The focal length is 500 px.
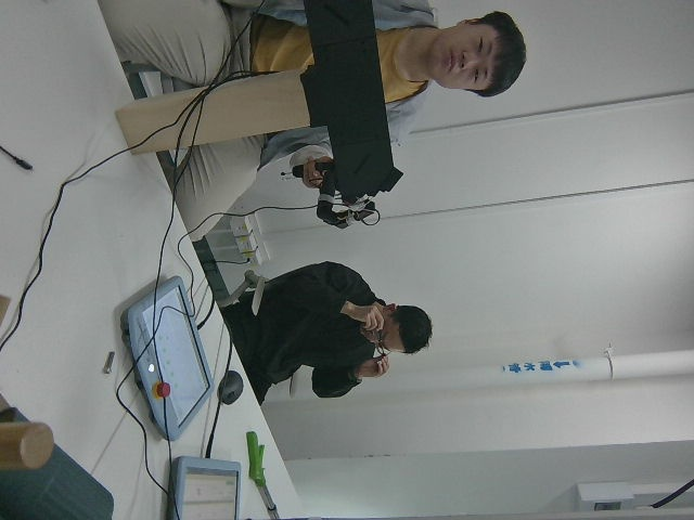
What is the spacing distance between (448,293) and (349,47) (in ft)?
6.692

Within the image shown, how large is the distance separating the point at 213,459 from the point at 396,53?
3.736 feet

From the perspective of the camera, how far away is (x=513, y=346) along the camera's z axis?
2.885 metres

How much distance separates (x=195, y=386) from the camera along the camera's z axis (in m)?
1.160

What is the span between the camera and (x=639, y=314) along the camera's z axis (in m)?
2.708

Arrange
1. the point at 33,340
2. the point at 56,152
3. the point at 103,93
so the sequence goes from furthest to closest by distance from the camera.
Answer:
1. the point at 103,93
2. the point at 56,152
3. the point at 33,340

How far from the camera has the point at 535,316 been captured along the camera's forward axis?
2806 millimetres

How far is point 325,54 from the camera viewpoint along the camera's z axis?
92.8 centimetres

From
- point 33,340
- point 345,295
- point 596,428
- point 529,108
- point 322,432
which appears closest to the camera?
point 33,340

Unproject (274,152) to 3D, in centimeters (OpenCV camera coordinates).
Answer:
(-22.0, -33.6, 152.9)

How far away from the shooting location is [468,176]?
2.427 metres

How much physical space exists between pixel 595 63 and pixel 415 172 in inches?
34.60

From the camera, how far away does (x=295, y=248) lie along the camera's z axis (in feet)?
9.073

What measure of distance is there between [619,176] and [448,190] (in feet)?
2.566

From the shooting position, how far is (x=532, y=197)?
8.034 feet

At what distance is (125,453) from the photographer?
3.088ft

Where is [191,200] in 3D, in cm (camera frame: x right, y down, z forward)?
(-42.5, -16.9, 137.4)

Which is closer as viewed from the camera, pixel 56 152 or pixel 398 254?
pixel 56 152

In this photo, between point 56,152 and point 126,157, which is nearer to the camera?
point 56,152

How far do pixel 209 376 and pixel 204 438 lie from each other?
14.8cm

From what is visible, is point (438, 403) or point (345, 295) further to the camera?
point (438, 403)

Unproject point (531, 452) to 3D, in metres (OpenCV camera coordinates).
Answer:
(0.888, 0.913, 2.428)

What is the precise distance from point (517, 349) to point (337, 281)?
53.62 inches
